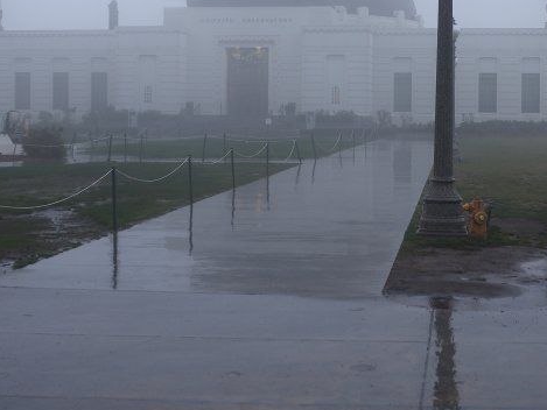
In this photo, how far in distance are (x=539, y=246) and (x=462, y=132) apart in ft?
196

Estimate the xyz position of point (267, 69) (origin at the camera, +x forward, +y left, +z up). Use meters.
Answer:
(74.38, 0.40, 9.67)

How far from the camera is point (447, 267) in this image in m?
9.78

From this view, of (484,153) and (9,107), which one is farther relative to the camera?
(9,107)

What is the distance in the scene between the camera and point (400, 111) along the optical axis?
247 feet

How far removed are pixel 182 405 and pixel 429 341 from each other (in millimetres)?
1964

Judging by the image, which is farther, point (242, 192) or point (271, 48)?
point (271, 48)

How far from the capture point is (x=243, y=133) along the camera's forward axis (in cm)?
6381

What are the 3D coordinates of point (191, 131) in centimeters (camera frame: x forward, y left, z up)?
(6562, 507, 464)

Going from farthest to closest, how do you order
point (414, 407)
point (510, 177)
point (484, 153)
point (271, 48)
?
point (271, 48) > point (484, 153) > point (510, 177) > point (414, 407)

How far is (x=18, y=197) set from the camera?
61.7 feet

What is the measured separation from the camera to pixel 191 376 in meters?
5.92

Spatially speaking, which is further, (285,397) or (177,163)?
(177,163)

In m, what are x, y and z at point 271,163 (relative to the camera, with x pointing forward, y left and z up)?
(29.00, 0.06, 1.15)

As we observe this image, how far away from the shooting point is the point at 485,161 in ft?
110

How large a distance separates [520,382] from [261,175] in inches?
725

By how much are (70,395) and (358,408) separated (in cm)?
153

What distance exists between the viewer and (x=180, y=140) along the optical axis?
5467 cm

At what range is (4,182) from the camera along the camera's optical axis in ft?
75.7

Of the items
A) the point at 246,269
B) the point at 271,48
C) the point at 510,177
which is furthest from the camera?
the point at 271,48

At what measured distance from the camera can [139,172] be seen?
25.6 metres

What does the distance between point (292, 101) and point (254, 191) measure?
55.2 m

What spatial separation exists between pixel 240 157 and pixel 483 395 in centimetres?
2801
